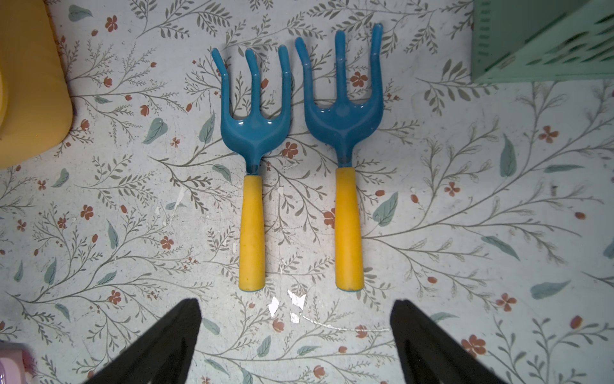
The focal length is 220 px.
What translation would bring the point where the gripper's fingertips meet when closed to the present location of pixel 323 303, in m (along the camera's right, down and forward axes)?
(0.025, 0.057, 0.122)

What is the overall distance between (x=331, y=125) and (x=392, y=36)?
0.10 meters

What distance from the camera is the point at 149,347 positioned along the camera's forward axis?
0.216 ft

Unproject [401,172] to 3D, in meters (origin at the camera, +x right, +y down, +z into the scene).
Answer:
(0.099, -0.015, 0.207)

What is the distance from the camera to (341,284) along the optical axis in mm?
193

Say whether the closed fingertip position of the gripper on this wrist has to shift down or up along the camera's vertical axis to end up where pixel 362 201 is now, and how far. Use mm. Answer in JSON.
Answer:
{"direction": "up", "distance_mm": 39}

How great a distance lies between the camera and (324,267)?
217 millimetres

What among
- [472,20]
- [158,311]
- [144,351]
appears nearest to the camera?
[144,351]

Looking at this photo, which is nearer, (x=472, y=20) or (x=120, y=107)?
(x=472, y=20)

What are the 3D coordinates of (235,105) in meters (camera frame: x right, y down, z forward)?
(-0.066, -0.082, 0.229)

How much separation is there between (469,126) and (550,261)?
13.1 cm

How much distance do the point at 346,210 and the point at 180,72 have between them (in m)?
0.23

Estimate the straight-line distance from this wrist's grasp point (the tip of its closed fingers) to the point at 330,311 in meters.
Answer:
0.14

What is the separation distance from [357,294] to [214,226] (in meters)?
0.16

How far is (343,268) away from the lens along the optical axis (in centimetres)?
19.3

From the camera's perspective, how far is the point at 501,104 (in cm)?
19.5

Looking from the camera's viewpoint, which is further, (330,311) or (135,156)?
(135,156)

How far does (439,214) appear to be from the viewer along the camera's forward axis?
0.20 metres

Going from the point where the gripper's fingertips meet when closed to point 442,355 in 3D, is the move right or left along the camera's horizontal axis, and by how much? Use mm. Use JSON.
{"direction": "right", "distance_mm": 43}

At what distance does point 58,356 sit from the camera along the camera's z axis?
25.9 centimetres

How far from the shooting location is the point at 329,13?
0.710ft

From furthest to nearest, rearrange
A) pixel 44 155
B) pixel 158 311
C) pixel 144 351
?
1. pixel 44 155
2. pixel 158 311
3. pixel 144 351

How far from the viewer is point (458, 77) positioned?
200mm

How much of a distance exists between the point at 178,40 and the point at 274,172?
174 mm

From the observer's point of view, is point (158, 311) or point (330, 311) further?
point (158, 311)

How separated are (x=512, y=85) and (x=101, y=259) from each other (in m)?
0.46

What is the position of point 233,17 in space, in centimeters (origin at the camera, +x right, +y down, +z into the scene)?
(-6.9, -17.0, 23.0)
